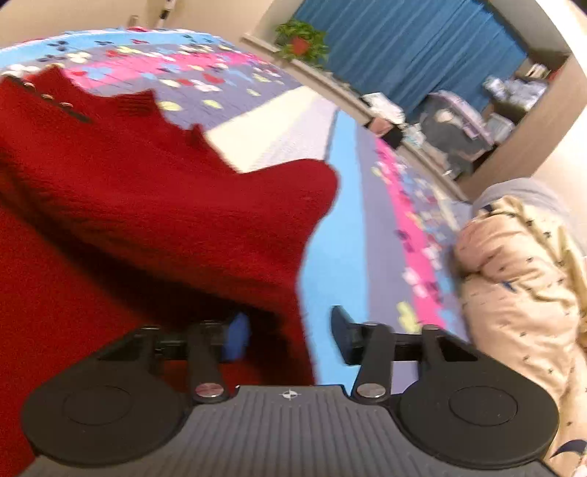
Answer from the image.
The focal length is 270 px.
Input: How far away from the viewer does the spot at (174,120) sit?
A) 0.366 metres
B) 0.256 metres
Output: A) 0.366 metres
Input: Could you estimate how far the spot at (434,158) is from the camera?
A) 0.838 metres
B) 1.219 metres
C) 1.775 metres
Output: C) 1.775 metres
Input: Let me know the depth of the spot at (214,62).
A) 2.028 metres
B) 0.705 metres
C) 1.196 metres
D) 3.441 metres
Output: B) 0.705 metres
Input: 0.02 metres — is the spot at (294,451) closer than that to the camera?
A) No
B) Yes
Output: A) No
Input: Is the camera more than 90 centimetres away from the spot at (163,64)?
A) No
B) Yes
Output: A) No
